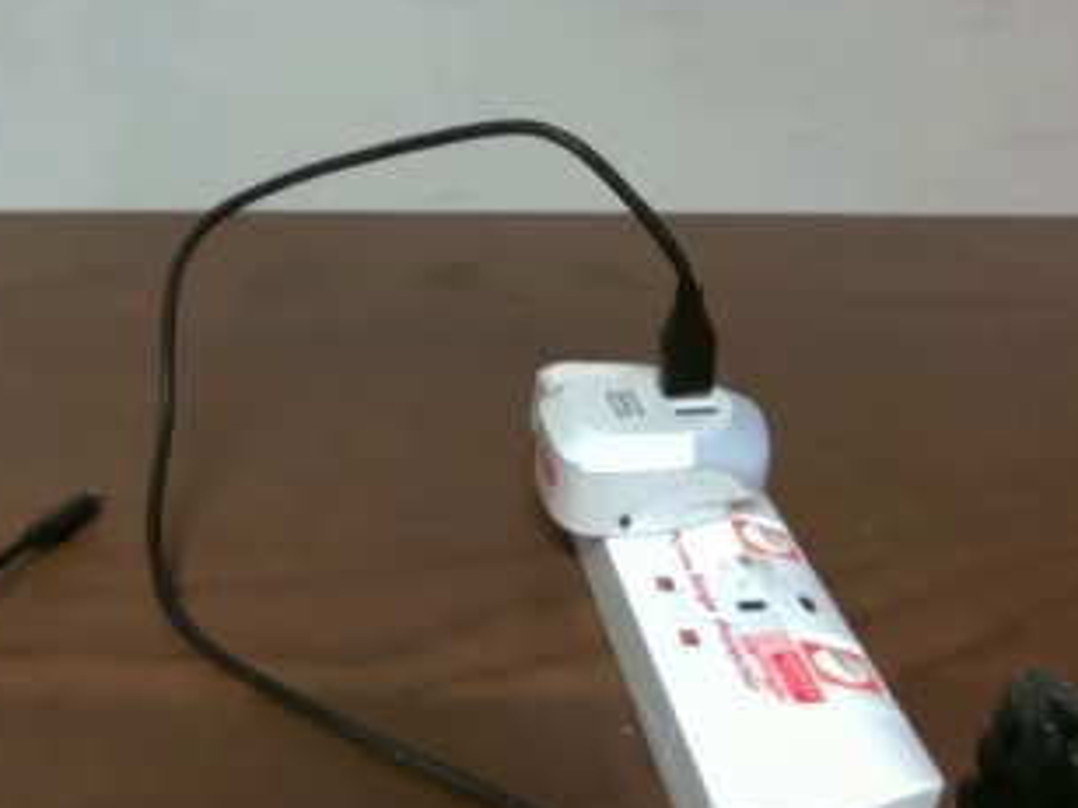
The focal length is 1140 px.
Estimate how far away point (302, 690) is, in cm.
32.3
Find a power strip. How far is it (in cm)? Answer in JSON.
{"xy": [789, 753], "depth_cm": 27.4}
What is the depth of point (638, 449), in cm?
34.1
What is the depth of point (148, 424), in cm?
43.7
